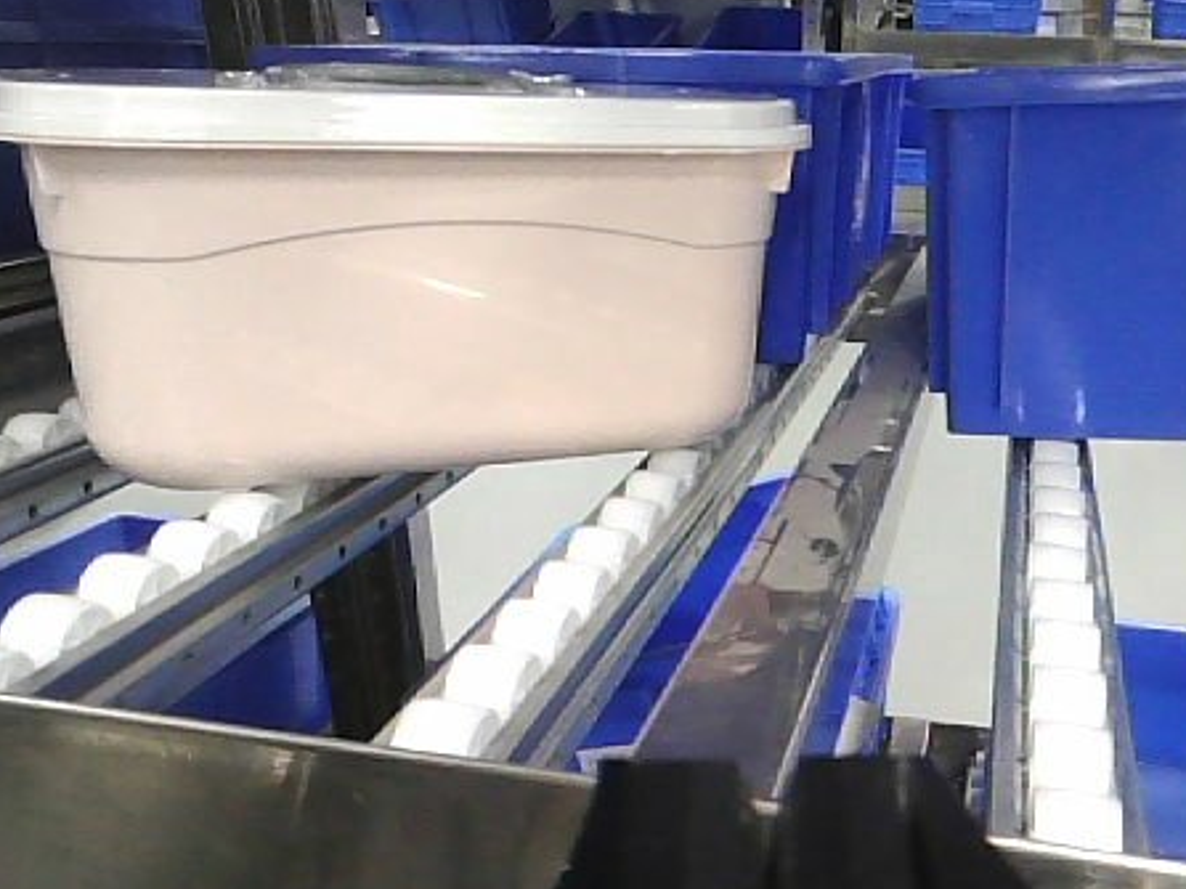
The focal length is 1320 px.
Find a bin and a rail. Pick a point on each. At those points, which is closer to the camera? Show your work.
Bin: pixel (415, 269), depth ≈ 49.1 cm
Rail: pixel (229, 855), depth ≈ 31.4 cm
Compare the depths: 31.4 < 49.1
Closer to the camera: rail
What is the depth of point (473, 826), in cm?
29.8
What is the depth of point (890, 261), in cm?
108.1
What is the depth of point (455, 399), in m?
0.51
